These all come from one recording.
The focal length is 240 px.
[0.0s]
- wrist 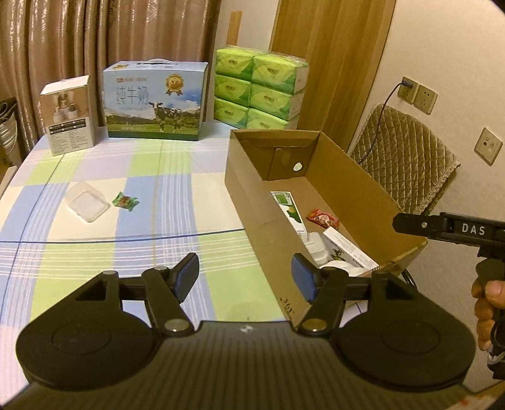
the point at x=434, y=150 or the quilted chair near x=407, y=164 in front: The point at x=434, y=150
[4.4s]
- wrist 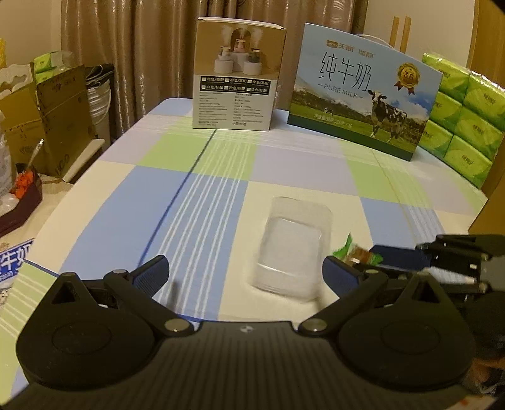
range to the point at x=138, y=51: 101 cm
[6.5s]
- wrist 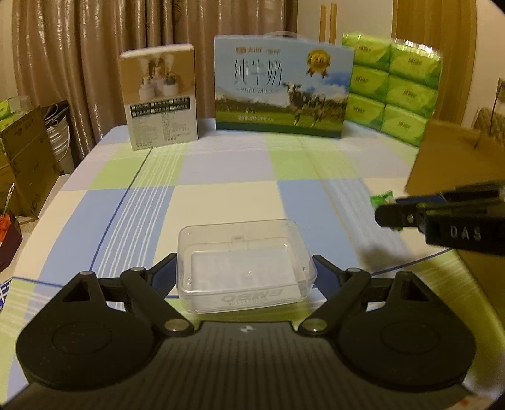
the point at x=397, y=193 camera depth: 33 cm
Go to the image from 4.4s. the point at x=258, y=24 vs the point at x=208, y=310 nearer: The point at x=208, y=310
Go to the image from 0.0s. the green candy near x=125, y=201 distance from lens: 43 cm
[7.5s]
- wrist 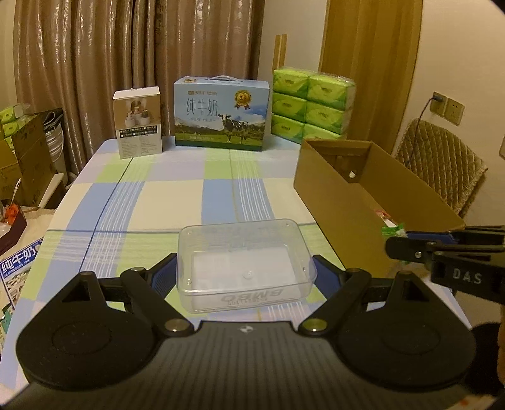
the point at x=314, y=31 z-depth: 68 cm
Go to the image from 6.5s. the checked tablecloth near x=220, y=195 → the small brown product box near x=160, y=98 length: 22 cm
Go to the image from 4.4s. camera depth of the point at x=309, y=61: 35 cm
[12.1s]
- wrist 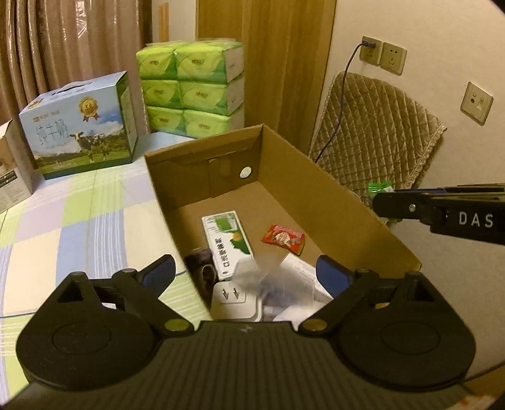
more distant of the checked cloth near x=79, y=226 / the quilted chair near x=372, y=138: The quilted chair
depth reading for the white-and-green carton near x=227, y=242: 34 cm
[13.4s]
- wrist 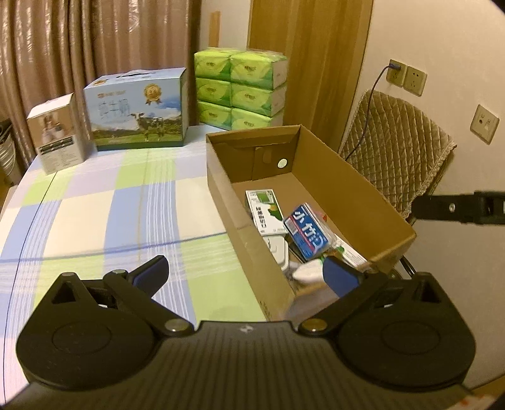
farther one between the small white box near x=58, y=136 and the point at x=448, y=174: The point at x=448, y=174
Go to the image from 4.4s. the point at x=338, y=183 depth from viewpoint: 30 cm
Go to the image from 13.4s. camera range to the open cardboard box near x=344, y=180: 40 cm
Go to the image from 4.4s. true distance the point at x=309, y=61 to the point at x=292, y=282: 36 cm
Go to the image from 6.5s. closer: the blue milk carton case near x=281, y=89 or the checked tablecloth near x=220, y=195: The checked tablecloth
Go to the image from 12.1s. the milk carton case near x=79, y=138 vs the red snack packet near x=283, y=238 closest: The red snack packet
